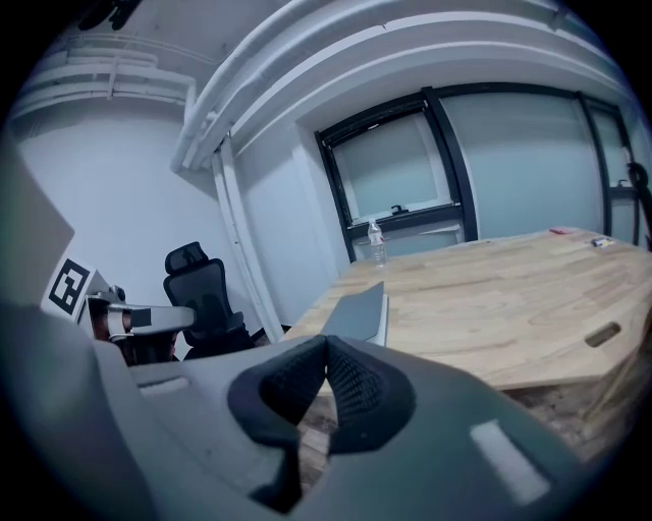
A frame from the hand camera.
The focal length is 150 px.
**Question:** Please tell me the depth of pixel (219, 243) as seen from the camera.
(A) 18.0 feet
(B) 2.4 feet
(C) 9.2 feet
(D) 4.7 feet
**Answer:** D

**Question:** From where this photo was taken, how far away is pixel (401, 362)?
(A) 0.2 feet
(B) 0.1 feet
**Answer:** A

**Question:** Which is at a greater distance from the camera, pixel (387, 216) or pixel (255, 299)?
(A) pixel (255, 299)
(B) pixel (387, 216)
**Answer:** A

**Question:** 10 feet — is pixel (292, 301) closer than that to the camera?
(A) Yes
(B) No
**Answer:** A

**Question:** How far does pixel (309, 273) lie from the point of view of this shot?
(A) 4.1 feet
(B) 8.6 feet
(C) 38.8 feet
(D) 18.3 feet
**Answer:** A

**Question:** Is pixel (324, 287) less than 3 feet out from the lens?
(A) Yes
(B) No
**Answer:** B

